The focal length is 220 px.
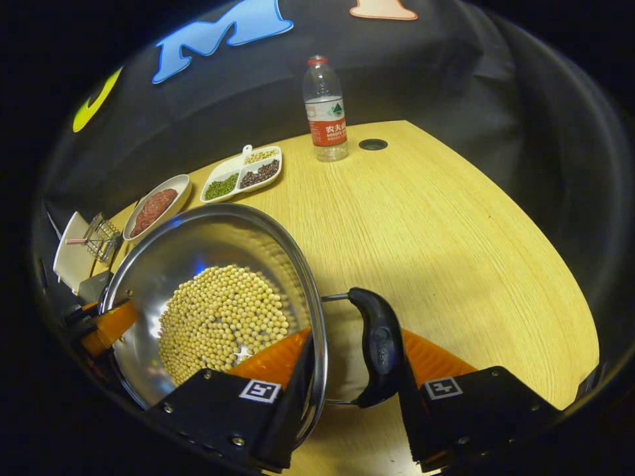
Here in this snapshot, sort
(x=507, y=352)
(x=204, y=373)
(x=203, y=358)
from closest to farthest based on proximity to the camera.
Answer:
(x=204, y=373)
(x=507, y=352)
(x=203, y=358)

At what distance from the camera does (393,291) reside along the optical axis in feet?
0.560

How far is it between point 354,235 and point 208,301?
6.94 inches

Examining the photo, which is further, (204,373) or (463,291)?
(463,291)

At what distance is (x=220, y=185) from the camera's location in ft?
1.173

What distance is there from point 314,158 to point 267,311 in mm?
303

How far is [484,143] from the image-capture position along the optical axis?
0.402 m

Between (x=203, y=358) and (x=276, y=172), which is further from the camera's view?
(x=276, y=172)

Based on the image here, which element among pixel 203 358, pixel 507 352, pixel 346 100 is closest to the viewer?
pixel 507 352

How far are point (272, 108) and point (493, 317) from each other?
55.2cm

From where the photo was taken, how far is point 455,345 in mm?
122

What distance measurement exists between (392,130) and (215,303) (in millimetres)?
493

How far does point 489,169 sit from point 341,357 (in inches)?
26.59

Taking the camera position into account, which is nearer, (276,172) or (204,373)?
(204,373)

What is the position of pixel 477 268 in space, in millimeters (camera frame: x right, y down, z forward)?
(155, 34, 162)

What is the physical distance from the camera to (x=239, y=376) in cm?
7.0

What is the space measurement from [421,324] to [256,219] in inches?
6.51

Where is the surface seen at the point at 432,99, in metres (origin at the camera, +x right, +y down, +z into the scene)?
(0.271, -0.408, 0.366)

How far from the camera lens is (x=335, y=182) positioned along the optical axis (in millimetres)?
299

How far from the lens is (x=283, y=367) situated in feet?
0.282

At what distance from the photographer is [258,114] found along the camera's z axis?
1.287 ft

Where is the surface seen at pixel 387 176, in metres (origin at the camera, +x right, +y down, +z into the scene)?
(0.100, -0.103, 0.285)

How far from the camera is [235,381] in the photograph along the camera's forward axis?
64 millimetres
